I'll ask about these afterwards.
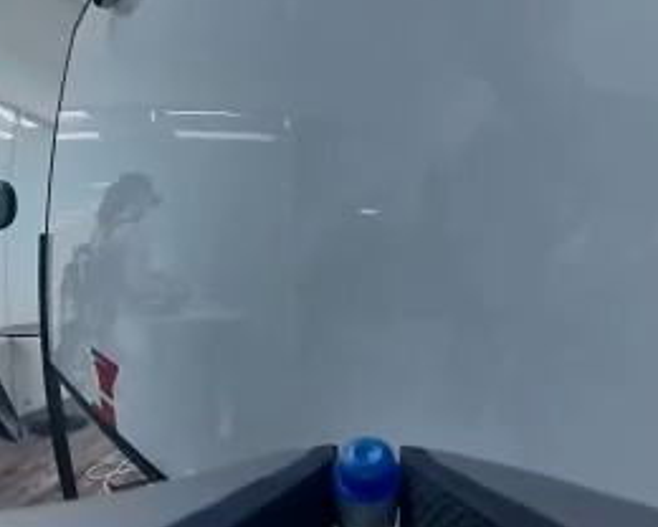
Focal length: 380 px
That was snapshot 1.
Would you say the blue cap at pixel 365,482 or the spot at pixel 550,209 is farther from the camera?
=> The spot at pixel 550,209.
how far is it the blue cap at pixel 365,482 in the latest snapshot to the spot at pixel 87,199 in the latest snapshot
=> 633 mm.
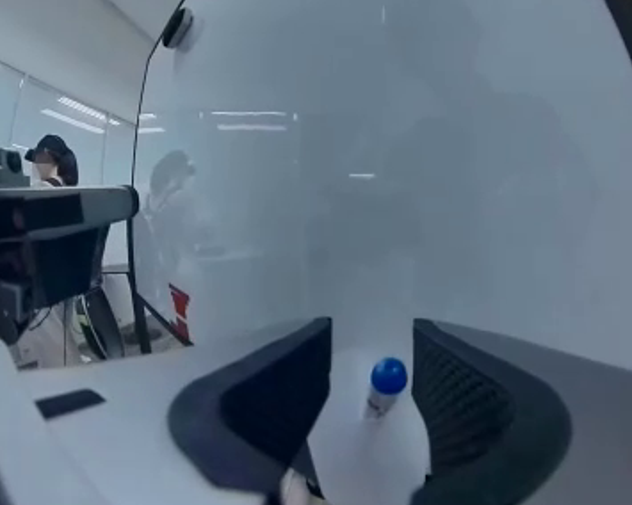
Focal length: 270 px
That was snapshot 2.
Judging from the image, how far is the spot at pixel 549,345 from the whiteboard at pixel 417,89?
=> 181 mm.
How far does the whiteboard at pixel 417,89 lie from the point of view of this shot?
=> 148 mm.
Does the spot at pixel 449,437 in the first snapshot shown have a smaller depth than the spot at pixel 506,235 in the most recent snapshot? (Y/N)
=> N.
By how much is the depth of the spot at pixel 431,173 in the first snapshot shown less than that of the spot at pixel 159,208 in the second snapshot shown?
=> 456 mm.
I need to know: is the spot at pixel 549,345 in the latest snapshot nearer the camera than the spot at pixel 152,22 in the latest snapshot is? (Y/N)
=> Y.
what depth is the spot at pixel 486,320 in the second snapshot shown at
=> 142 mm.
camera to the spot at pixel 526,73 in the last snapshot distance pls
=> 98 mm.
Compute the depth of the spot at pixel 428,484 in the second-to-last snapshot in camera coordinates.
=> 87 mm.
